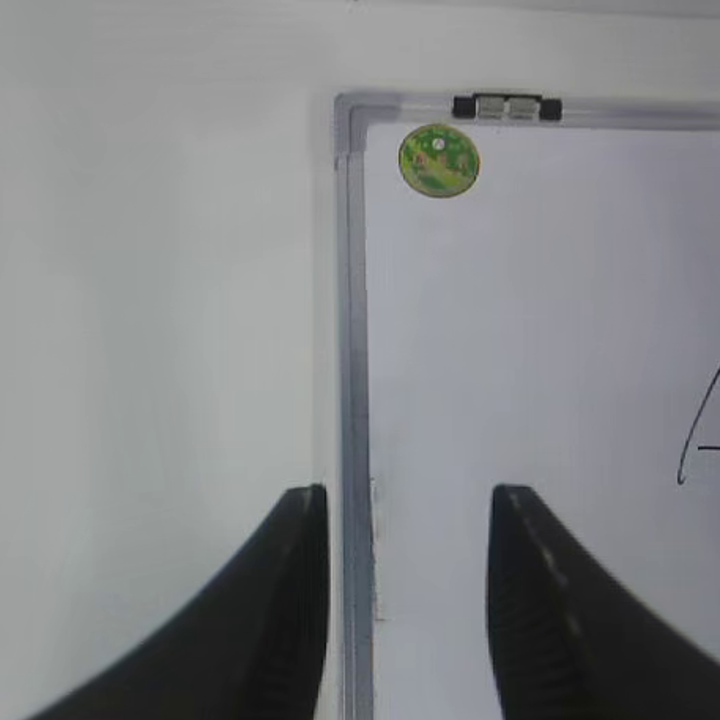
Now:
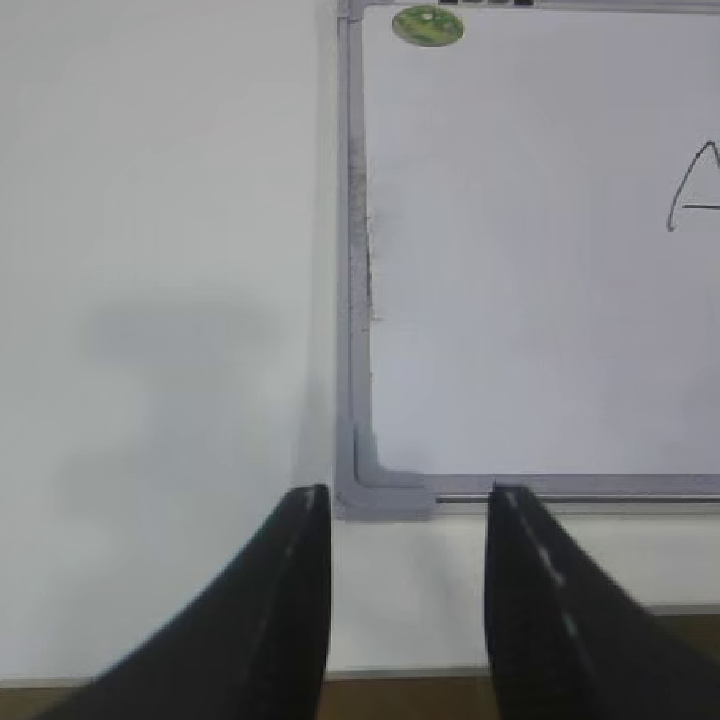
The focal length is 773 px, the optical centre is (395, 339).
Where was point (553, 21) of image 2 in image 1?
[577, 147]
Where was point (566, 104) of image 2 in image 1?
[586, 292]
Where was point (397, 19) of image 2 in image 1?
[405, 149]
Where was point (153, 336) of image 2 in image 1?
hidden
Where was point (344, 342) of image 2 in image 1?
[346, 650]
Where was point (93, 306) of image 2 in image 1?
[85, 607]
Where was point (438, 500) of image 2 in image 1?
out of view
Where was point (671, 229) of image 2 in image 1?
[680, 482]
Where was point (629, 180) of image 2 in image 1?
[645, 410]
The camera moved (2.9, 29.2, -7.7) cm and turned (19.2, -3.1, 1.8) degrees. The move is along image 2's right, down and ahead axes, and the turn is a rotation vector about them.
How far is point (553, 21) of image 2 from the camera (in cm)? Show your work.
Same point in image 1: (577, 147)
Lens distortion: small
Corrected for the turn = (577, 147) rotated by (-19.2, 3.1, -1.8) degrees = (615, 403)
Parallax in y = 403 - 21 = 382 px
Pixels from centre = 403 - 339 = 64 px
Depth = (focal length * move down - pixels from centre * move ahead) / parallax = (773 * 29.2 - 64 * (-7.7)) / 382 = (22571.6 - (-492.8)) / 382 = 23064.4 / 382 = 60.4 cm
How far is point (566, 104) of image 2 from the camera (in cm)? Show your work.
Same point in image 1: (586, 292)
Lens distortion: small
Corrected for the turn = (586, 292) rotated by (-19.2, 3.1, -1.8) degrees = (642, 551)
Parallax in y = 551 - 104 = 447 px
Pixels from centre = 551 - 339 = 212 px
Depth = (focal length * move down - pixels from centre * move ahead) / parallax = (773 * 29.2 - 212 * (-7.7)) / 447 = (22571.6 - (-1632.4)) / 447 = 24204 / 447 = 54.1 cm
